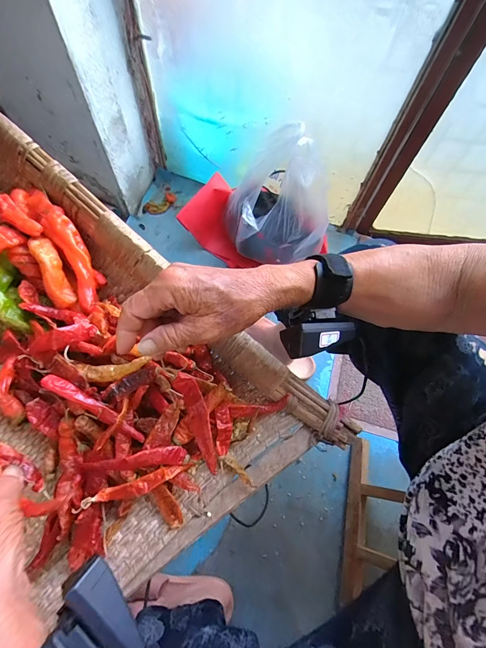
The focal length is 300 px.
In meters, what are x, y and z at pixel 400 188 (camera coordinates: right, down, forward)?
(0.400, -0.345, 0.774)

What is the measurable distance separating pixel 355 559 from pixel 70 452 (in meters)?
0.587

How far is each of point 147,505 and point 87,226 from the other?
314mm

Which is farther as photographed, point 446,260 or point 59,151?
point 59,151

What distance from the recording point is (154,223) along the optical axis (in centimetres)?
94.2

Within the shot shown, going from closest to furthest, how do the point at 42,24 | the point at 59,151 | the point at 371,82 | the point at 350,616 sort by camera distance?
the point at 350,616 < the point at 42,24 < the point at 371,82 < the point at 59,151

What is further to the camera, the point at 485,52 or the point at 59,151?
the point at 59,151

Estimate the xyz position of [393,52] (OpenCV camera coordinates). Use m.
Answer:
(0.294, -0.530, 0.593)

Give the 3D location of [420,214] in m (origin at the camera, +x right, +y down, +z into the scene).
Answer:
(0.507, -0.313, 0.870)

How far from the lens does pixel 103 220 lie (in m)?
0.345

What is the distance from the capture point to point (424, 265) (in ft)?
0.902

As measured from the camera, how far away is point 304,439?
1.086 feet

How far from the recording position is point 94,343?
31.3 centimetres

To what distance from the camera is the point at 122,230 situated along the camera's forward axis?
1.127 ft

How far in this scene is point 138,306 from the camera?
0.752 ft

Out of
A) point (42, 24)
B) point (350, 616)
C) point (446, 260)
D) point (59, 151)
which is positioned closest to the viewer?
point (446, 260)

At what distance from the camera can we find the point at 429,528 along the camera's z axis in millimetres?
287

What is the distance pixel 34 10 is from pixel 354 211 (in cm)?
81.9

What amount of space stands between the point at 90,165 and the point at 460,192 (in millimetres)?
983

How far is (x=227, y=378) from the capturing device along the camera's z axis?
348 millimetres

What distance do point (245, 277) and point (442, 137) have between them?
2.152 feet

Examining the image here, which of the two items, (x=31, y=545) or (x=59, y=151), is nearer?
(x=31, y=545)

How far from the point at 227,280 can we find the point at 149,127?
2.977 feet
